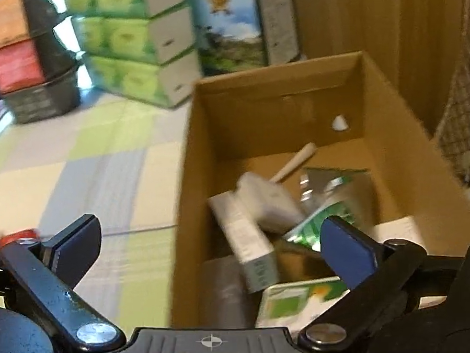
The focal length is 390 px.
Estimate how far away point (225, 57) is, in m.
0.710
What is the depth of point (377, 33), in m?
0.834
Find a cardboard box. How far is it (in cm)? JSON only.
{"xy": [242, 9], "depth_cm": 62.7}
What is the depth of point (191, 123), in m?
0.411
